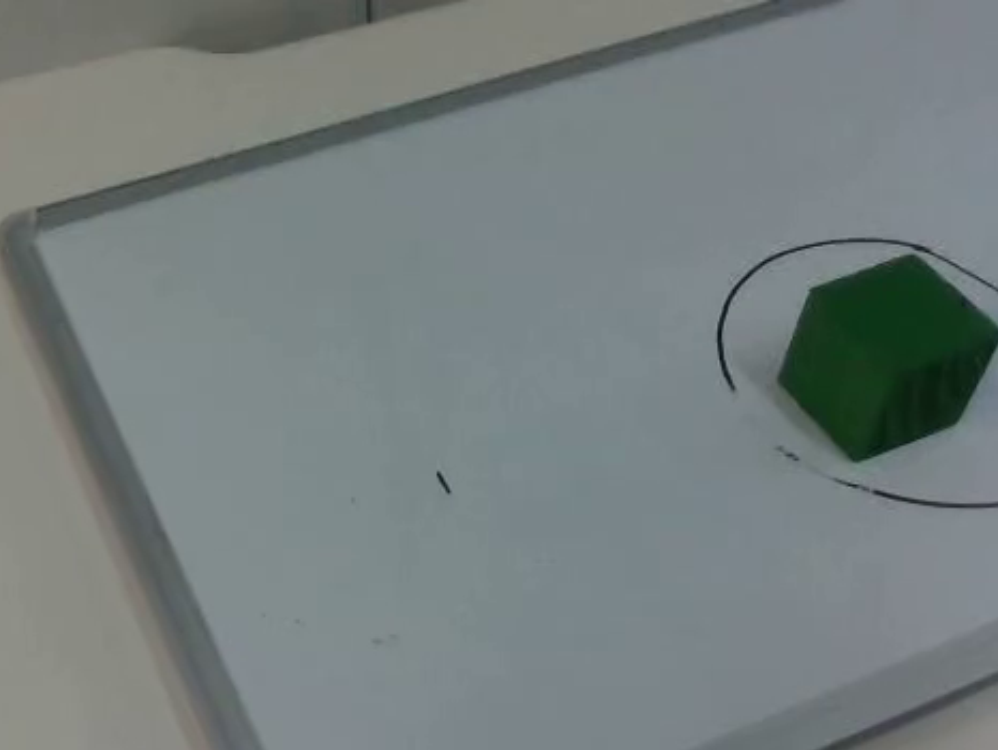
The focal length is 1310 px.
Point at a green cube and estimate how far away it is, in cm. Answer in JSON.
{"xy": [885, 356], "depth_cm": 47.1}
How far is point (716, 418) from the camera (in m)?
0.52
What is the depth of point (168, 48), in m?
0.72
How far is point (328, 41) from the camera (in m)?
0.72
